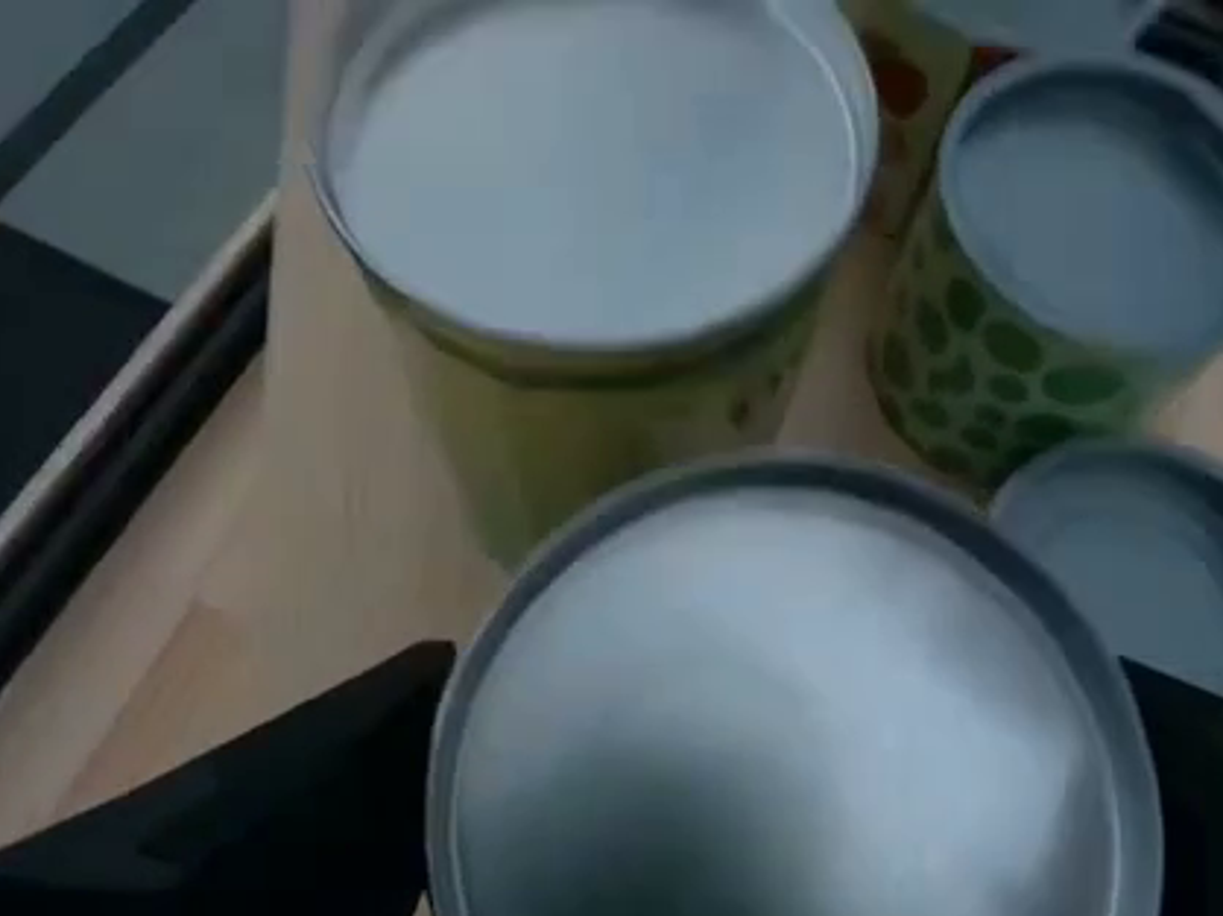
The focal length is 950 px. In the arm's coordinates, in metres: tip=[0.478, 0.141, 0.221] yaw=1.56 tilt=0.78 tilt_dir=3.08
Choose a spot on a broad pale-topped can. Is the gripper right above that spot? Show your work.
Broad pale-topped can: at (598, 179)
Where the gripper would land: (784, 701)
Offset right in the image ≈ -0.023 m
Offset up in the image ≈ 0.058 m
Image right, in the arm's axes = (cos(yaw), sin(yaw)) = (cos(1.56), sin(1.56)) = (0.011, 1.000)
Image up, in the arm's axes = (-sin(yaw), cos(yaw)) = (-1.000, 0.011)
Move = offset right * image right + offset up * image up = -0.023 * (0.011, 1.000) + 0.058 * (-1.000, 0.011) = (-0.058, -0.022) m
Goal = tip + move = (0.478, 0.141) + (-0.058, -0.022) = (0.420, 0.119) m
Distance to move = sqrt((-0.058)^2 + (-0.022)^2) = 0.062 m
Lined up (within 0.02 m)? 0.062 >= 0.02, so no
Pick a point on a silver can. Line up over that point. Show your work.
Silver can: at (797, 776)
Where the gripper would land: (784, 701)
Offset right in the image ≈ -0.001 m
Offset up in the image ≈ -0.011 m
Image right, in the arm's axes = (cos(yaw), sin(yaw)) = (cos(1.56), sin(1.56)) = (0.011, 1.000)
Image up, in the arm's axes = (-sin(yaw), cos(yaw)) = (-1.000, 0.011)
Move = offset right * image right + offset up * image up = -0.001 * (0.011, 1.000) + (-0.011) * (-1.000, 0.011) = (0.011, -0.001) m
Goal = tip + move = (0.478, 0.141) + (0.011, -0.001) = (0.489, 0.140) m
Distance to move = sqrt(0.011^2 + (-0.001)^2) = 0.011 m
Lined up to begin with (within 0.02 m)? 0.011 < 0.02, so yes
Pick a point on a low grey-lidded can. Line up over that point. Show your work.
Low grey-lidded can: at (1168, 572)
Where the gripper would land: (784, 701)
Offset right in the image ≈ 0.080 m
Offset up in the image ≈ 0.039 m
Image right, in the arm's axes = (cos(yaw), sin(yaw)) = (cos(1.56), sin(1.56)) = (0.011, 1.000)
Image up, in the arm's axes = (-sin(yaw), cos(yaw)) = (-1.000, 0.011)
Move = offset right * image right + offset up * image up = 0.080 * (0.011, 1.000) + 0.039 * (-1.000, 0.011) = (-0.038, 0.080) m
Goal = tip + move = (0.478, 0.141) + (-0.038, 0.080) = (0.440, 0.221) m
Distance to move = sqrt((-0.038)^2 + 0.080^2) = 0.089 m
Lined up to begin with (within 0.02 m)? 0.089 >= 0.02, so no
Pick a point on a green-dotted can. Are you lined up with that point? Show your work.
Green-dotted can: at (1086, 279)
Where the gripper would land: (784, 701)
Offset right in the image ≈ 0.057 m
Offset up in the image ≈ 0.080 m
Image right, in the arm's axes = (cos(yaw), sin(yaw)) = (cos(1.56), sin(1.56)) = (0.011, 1.000)
Image up, in the arm's axes = (-sin(yaw), cos(yaw)) = (-1.000, 0.011)
Move = offset right * image right + offset up * image up = 0.057 * (0.011, 1.000) + 0.080 * (-1.000, 0.011) = (-0.079, 0.058) m
Goal = tip + move = (0.478, 0.141) + (-0.079, 0.058) = (0.399, 0.199) m
Distance to move = sqrt((-0.079)^2 + 0.058^2) = 0.098 m
Lined up (within 0.02 m)? 0.098 >= 0.02, so no
